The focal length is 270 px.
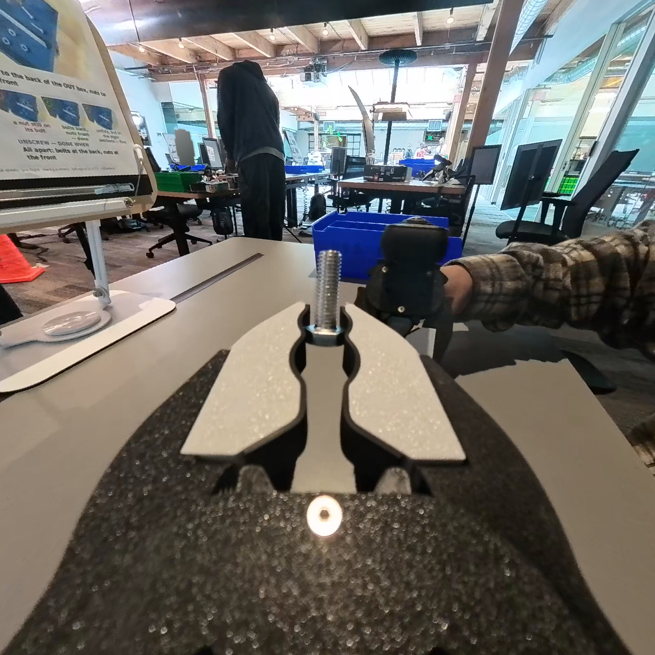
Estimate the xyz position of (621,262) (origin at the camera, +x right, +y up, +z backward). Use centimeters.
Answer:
(34.6, 7.6, -32.3)

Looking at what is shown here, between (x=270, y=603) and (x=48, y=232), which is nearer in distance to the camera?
(x=270, y=603)

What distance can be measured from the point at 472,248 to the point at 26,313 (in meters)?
4.282

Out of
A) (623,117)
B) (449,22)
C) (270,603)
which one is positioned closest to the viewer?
(270,603)

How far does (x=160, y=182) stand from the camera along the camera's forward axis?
2.150 m

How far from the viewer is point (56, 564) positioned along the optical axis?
0.539 ft

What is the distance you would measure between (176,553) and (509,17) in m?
4.437

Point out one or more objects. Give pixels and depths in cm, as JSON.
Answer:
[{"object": "person", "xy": [251, 156], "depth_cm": 161.4}, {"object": "bolt", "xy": [329, 283], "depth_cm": 10.7}, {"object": "blue bin", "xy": [354, 244], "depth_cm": 53.5}, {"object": "printed sheet", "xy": [53, 88], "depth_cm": 30.3}, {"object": "pale grey worktop", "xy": [88, 407], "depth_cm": 26.7}, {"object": "stand", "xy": [81, 319], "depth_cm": 38.6}]

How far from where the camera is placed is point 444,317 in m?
0.256

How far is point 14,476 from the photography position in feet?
0.684

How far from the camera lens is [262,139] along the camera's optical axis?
5.226 ft

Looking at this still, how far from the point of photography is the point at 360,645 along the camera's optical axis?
0.037 metres

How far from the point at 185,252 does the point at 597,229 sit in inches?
168.44

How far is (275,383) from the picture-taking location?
82mm

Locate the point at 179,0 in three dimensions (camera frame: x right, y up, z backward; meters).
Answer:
(-1.938, 4.290, -3.601)

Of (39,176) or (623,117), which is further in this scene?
(623,117)

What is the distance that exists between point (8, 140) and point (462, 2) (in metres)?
4.501

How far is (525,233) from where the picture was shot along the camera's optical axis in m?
1.972
